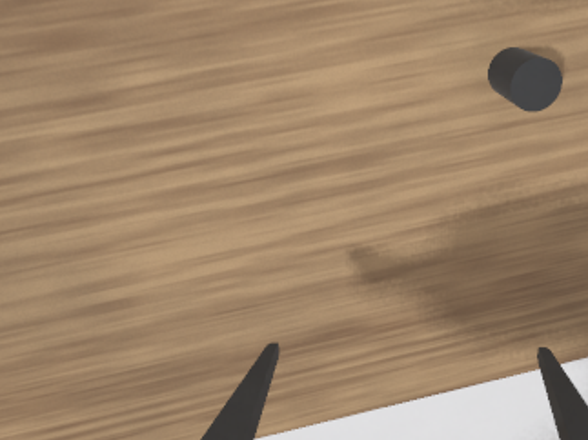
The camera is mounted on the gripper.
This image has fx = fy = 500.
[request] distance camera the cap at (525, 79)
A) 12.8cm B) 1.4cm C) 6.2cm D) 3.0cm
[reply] A
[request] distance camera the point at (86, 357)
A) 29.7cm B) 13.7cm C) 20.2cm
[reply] C
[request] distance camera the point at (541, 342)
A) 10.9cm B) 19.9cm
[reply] B
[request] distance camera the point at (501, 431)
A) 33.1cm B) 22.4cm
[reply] B
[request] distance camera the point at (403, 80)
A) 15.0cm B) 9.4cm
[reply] A
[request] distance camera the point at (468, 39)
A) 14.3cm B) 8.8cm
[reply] A
